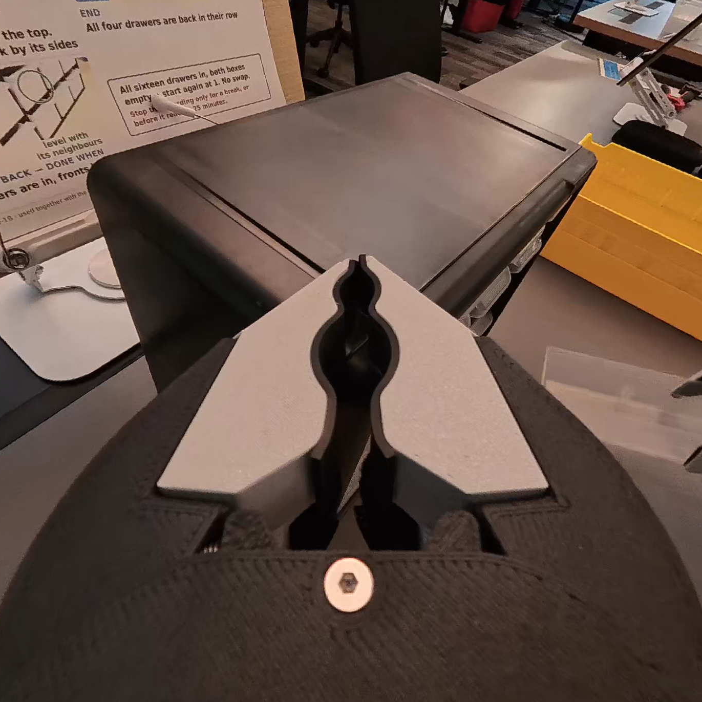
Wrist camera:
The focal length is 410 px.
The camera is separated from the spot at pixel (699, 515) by 35.7 cm.
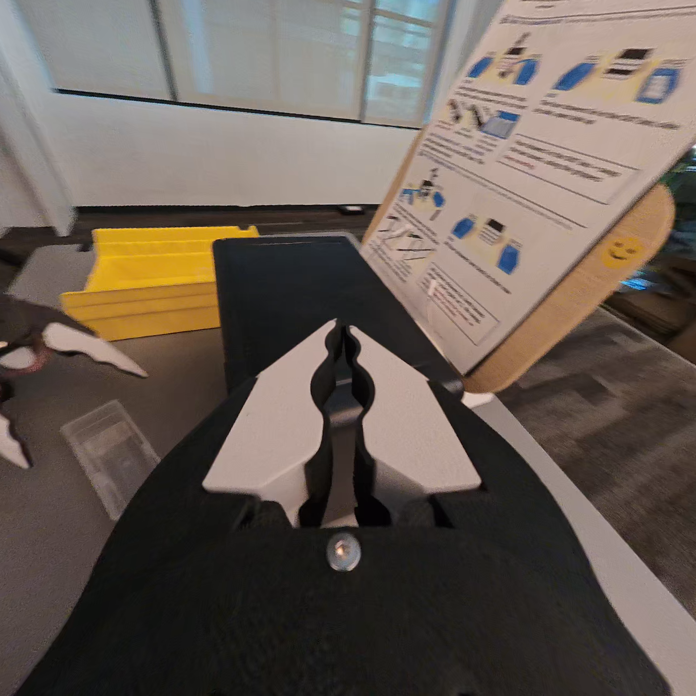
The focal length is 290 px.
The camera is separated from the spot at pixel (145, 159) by 227.5 cm.
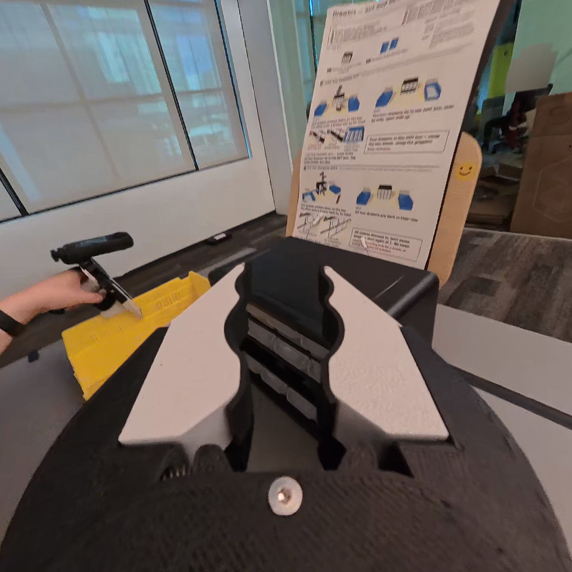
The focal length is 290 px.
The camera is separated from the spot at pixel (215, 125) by 322.4 cm.
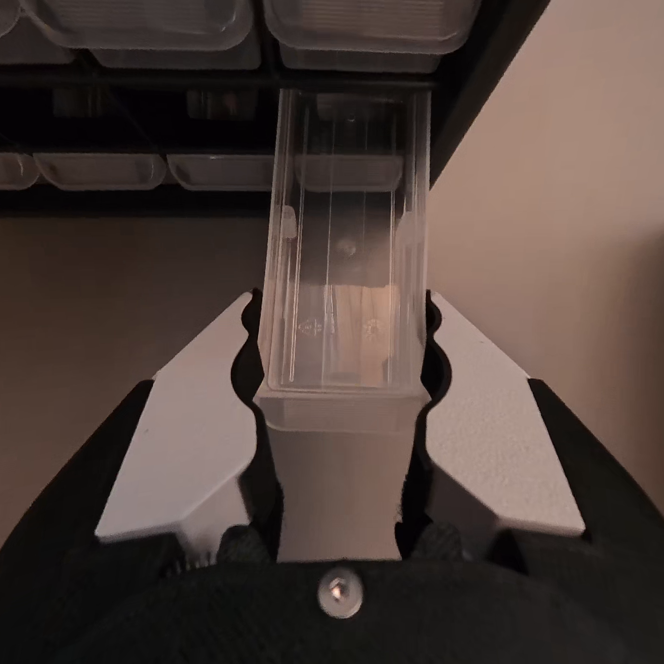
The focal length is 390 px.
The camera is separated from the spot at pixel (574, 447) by 7.3 cm.
